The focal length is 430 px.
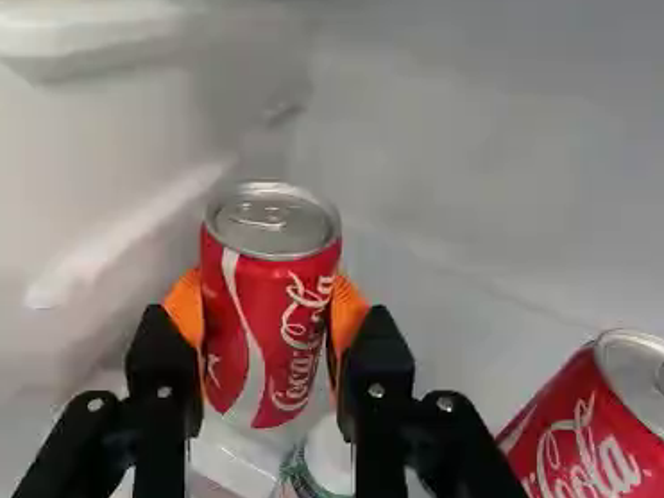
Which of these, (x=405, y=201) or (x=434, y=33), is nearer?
(x=434, y=33)

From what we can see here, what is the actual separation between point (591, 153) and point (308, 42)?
22.0cm

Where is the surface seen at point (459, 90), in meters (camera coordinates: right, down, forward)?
(0.095, -0.121, 0.334)

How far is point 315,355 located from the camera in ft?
0.61

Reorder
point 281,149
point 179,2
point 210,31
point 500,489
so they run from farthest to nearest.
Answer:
point 281,149 > point 210,31 > point 179,2 > point 500,489

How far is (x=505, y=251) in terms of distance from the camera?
1.277 ft

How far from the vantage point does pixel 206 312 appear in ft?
0.52

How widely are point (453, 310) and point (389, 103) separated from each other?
7.97 inches

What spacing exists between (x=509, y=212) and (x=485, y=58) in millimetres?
124

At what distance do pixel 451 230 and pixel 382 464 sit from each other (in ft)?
0.99

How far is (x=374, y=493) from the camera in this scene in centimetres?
10.5

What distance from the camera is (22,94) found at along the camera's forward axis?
99 millimetres

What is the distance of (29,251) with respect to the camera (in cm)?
12.3

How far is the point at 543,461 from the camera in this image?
17.0 cm

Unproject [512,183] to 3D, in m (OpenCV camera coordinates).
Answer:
(0.141, -0.052, 0.359)

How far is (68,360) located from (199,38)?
0.14m

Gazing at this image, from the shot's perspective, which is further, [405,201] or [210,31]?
[405,201]

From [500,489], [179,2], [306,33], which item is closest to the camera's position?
[500,489]

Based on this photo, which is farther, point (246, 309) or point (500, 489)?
point (246, 309)

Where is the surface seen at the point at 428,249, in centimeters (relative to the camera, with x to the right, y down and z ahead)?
(8.6, 0.0, 40.6)

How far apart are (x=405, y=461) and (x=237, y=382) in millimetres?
81

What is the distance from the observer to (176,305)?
0.505 ft

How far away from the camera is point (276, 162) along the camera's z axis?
1.119 feet
